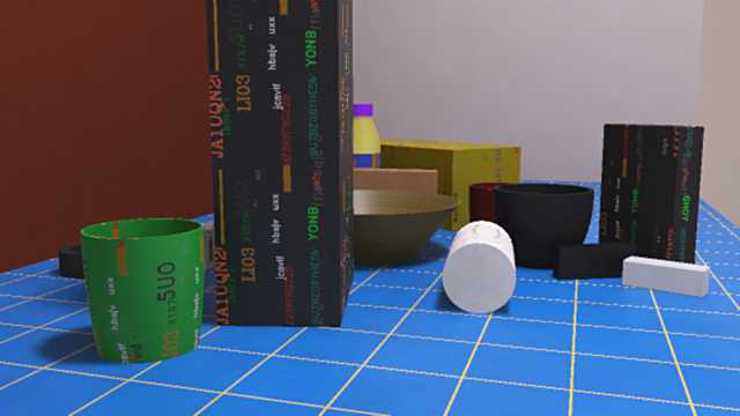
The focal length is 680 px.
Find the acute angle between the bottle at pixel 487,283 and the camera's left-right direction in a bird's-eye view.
Around 79°
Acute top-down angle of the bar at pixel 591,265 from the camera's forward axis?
Around 82°
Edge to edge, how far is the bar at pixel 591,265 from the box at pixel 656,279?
Around 1.0 cm
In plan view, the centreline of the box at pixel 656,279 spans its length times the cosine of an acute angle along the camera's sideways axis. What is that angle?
Around 38°
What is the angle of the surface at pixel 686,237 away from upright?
Around 0°
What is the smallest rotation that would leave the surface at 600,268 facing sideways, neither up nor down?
Around 0°
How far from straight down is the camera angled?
Around 82°
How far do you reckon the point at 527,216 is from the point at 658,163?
Around 10.4 cm
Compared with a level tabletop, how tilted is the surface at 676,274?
Around 89°
